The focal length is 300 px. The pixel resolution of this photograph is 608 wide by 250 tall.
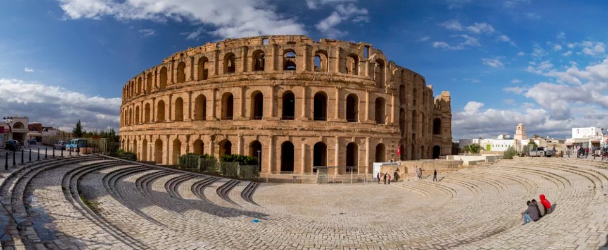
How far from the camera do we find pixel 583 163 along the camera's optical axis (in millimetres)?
17750

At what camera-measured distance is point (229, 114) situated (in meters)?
34.4

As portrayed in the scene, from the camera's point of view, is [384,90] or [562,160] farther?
[384,90]

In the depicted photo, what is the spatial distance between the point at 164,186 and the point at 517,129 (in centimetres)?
7521

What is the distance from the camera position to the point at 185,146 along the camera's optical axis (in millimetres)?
32781

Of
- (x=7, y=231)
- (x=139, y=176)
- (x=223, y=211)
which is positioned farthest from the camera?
(x=139, y=176)

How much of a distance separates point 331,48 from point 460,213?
21.8 metres

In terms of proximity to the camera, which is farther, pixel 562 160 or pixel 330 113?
pixel 330 113

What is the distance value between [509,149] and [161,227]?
36126 mm

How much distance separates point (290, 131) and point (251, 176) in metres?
6.67

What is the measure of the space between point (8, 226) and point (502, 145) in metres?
69.2

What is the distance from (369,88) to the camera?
31438mm

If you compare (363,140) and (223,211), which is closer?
(223,211)

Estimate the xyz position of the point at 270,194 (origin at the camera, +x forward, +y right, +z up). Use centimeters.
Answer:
(2000, -221, -463)

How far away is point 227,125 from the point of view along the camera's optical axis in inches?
1207

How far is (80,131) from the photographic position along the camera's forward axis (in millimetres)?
66562

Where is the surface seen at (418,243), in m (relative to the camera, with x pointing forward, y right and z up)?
(8.59, 3.27, -3.38)

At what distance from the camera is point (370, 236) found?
941cm

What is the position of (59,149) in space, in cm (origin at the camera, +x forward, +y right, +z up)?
(3406, -2765, -280)

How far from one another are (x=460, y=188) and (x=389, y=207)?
648 cm

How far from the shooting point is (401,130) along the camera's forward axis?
38.0m

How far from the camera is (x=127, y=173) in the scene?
18078mm

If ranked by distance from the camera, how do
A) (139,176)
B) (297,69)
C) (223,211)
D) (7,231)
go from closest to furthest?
(7,231)
(223,211)
(139,176)
(297,69)
